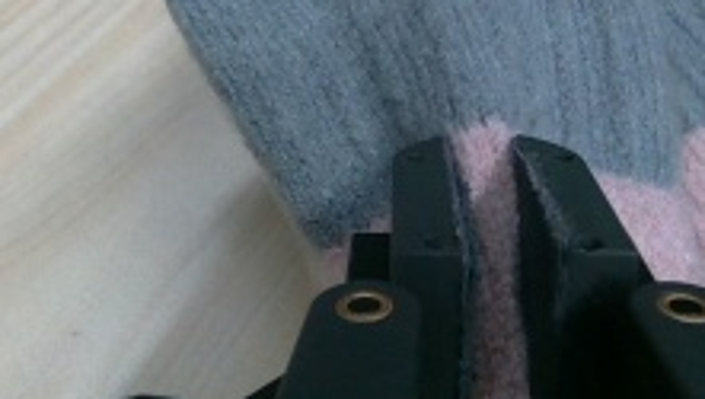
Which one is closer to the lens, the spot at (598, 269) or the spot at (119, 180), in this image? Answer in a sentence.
In the comparison between the spot at (598, 269) and the spot at (119, 180), the closer to the camera is the spot at (598, 269).
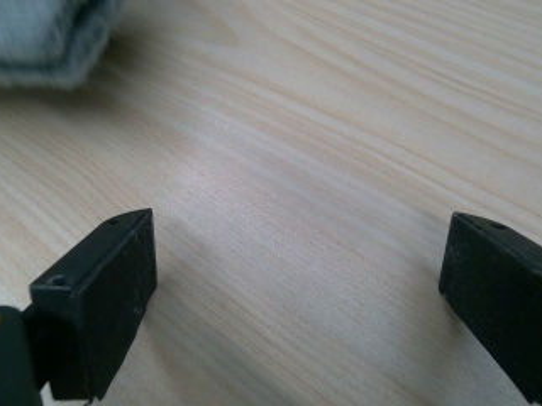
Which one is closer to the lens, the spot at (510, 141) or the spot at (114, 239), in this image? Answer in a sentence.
In the comparison between the spot at (510, 141) and the spot at (114, 239), the closer to the camera is the spot at (114, 239).
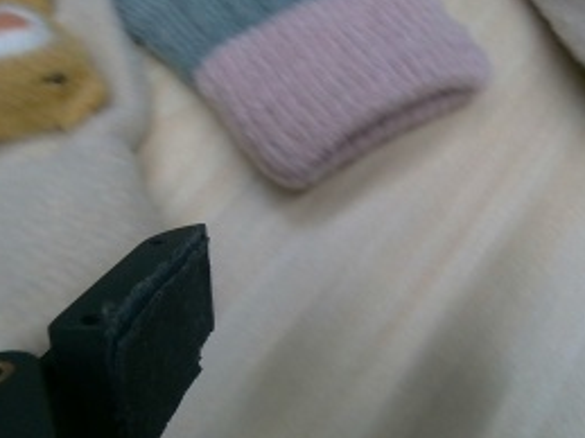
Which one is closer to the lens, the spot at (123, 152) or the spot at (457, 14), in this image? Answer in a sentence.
In the comparison between the spot at (123, 152) and the spot at (457, 14), the closer to the camera is the spot at (123, 152).
